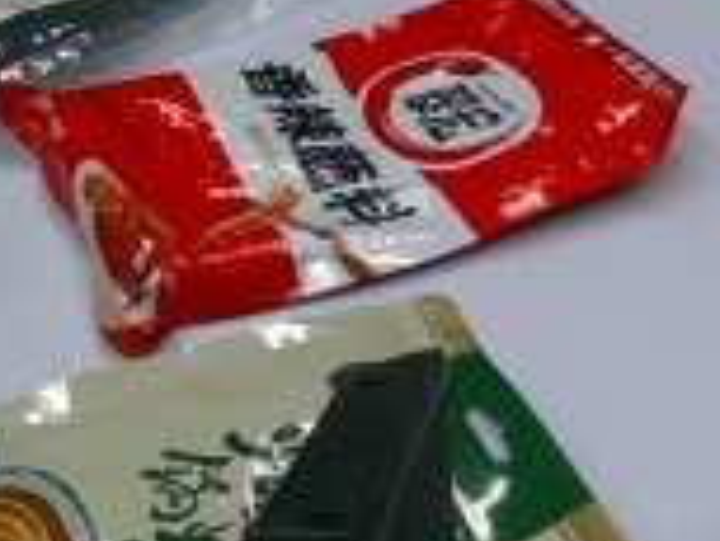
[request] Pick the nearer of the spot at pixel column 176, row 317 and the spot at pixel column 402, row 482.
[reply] the spot at pixel column 402, row 482
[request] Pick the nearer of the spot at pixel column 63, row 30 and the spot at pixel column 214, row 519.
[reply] the spot at pixel column 214, row 519
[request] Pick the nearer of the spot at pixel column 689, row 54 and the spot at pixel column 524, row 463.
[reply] the spot at pixel column 524, row 463
